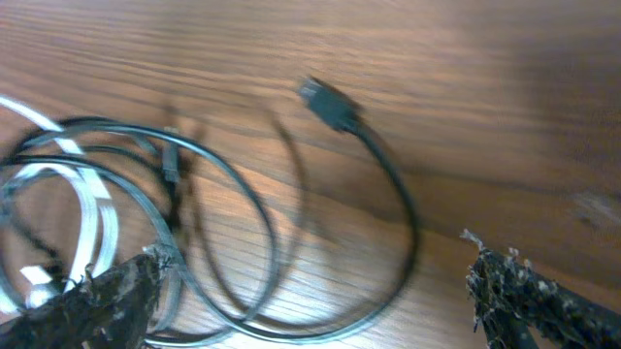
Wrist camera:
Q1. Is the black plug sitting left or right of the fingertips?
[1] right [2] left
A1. [1]

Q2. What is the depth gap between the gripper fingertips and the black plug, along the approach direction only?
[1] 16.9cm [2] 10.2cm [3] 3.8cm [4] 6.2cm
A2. [2]

